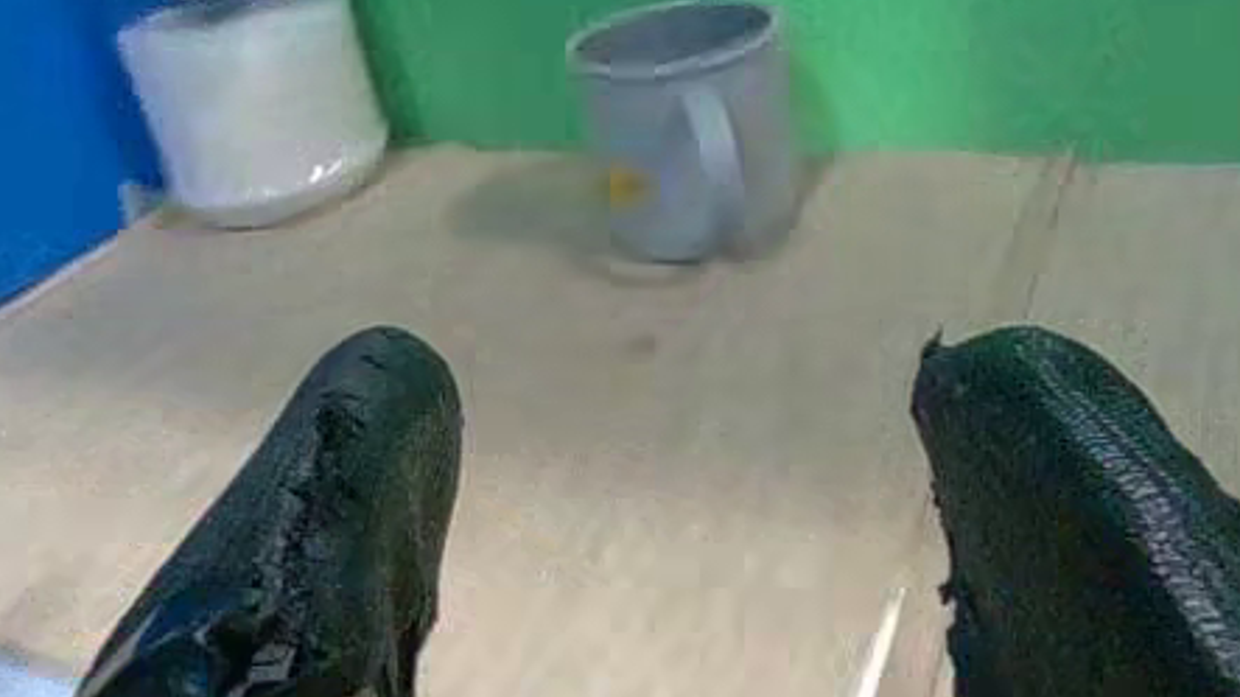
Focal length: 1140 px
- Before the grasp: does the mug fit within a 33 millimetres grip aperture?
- no
